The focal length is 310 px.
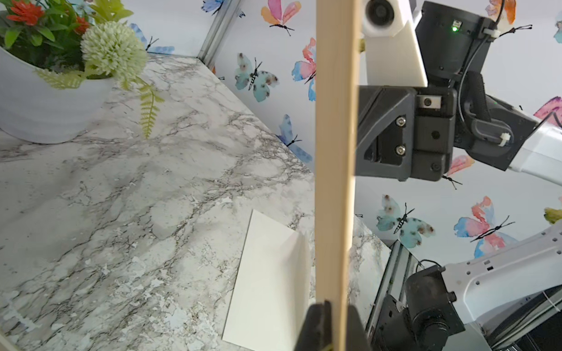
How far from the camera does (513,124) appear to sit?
259 mm

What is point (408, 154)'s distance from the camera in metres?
0.205

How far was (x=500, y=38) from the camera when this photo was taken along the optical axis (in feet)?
1.849

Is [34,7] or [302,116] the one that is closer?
[34,7]

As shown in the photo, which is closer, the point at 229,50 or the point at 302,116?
the point at 302,116

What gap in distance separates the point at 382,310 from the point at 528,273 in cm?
26.9

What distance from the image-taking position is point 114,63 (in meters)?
0.380

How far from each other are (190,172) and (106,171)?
12.5cm

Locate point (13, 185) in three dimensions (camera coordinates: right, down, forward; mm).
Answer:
(-295, 6, 400)

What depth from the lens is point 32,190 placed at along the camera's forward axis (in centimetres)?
40.8

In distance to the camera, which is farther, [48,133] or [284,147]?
[284,147]

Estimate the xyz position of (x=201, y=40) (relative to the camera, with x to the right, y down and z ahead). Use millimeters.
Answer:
(-219, -368, 894)

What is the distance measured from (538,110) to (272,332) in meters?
0.649

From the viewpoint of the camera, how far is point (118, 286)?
0.385 meters

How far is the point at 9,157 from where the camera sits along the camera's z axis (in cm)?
41.9

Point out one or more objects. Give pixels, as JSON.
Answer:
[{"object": "edge-on envelope", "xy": [336, 101]}]

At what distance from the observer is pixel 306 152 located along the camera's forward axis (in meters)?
0.878

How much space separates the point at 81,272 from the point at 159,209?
123 millimetres
